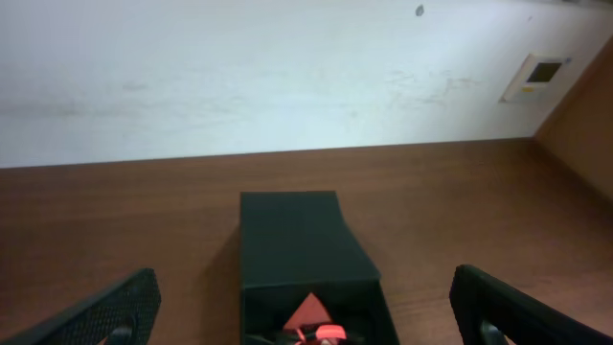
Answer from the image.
distance camera to the white wall at (287, 67) (cm): 60.6
the surface at (356, 128) camera depth (cm): 76.1
box position in the image: (292, 235)
